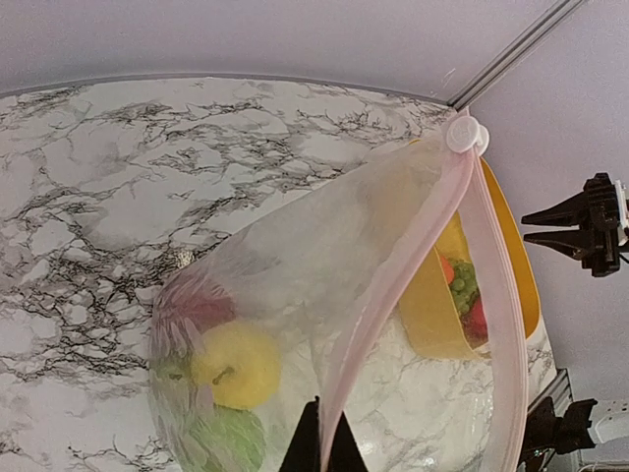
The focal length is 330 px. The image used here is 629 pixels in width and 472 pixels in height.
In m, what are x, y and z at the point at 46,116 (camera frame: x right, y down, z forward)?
(-0.384, -0.177, 0.332)

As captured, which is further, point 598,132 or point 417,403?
point 598,132

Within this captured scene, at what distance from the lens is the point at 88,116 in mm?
360

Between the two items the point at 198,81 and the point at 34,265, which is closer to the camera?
the point at 34,265

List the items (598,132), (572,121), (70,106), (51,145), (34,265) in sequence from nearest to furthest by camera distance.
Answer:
(34,265) < (51,145) < (70,106) < (598,132) < (572,121)

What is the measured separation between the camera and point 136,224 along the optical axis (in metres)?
0.348

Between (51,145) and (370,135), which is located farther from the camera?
(370,135)

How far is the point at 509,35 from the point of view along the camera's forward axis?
56.1 cm

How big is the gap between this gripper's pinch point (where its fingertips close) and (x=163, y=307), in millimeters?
286

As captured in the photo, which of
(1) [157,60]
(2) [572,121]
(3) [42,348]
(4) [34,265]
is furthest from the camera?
(2) [572,121]

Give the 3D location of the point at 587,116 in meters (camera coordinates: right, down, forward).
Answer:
(0.556, -0.263, 0.503)

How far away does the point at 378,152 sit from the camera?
1.835ft

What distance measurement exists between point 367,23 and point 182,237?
0.457 meters

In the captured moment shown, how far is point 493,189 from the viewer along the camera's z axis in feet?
1.616

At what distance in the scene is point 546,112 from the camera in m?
0.582

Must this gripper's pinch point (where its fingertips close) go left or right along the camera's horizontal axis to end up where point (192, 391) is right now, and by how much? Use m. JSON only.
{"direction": "left", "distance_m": 0.123}

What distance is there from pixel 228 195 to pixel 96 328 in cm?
22.9

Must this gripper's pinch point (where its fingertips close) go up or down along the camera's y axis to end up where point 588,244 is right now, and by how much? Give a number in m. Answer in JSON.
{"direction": "up", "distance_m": 0.051}

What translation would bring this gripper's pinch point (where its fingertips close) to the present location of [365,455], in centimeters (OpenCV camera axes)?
(5.5, 21.6, 26.5)

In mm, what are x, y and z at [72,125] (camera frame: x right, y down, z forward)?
(-339, -160, 346)

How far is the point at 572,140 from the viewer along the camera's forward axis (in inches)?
21.45

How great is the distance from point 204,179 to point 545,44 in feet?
2.506

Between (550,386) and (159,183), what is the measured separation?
2.717 ft

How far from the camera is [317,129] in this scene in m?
0.519

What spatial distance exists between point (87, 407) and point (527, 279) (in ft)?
1.993

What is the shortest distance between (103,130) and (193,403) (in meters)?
0.361

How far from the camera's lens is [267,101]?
49.6 centimetres
